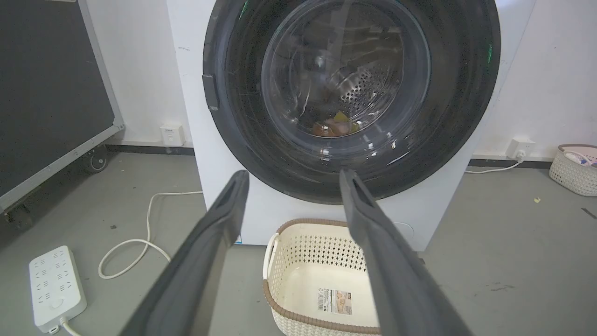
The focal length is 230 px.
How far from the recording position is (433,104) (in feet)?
1.328

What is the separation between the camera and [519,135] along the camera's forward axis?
1.040m

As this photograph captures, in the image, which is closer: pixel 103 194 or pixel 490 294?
pixel 490 294

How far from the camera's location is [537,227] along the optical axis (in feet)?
2.529

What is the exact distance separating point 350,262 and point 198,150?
476 millimetres

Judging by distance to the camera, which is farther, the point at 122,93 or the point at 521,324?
the point at 122,93

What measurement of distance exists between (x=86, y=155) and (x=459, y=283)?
143.7 cm

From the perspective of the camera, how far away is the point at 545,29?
0.805 meters

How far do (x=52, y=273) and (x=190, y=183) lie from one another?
1.591ft

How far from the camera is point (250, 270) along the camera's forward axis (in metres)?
0.618

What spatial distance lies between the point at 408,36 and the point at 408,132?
0.168 metres

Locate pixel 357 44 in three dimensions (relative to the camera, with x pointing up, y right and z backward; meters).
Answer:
(0.213, 0.107, -0.409)

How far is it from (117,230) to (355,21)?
2.933 ft

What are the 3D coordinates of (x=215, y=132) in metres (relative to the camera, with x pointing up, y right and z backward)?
(0.062, -0.171, -0.472)

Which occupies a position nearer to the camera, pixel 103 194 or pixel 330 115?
pixel 330 115

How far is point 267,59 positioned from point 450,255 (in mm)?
742

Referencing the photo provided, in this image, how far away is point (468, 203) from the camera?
885 millimetres

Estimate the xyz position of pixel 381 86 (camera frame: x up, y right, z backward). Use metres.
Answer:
(0.149, 0.163, -0.446)

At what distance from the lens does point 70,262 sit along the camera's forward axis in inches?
23.24

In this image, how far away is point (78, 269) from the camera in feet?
1.976

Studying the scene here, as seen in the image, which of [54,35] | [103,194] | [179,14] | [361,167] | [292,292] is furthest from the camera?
[103,194]

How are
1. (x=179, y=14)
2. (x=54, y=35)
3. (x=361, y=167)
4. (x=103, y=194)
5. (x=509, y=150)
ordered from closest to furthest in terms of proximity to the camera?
(x=179, y=14) < (x=361, y=167) < (x=54, y=35) < (x=103, y=194) < (x=509, y=150)

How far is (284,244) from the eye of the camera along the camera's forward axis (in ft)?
1.886
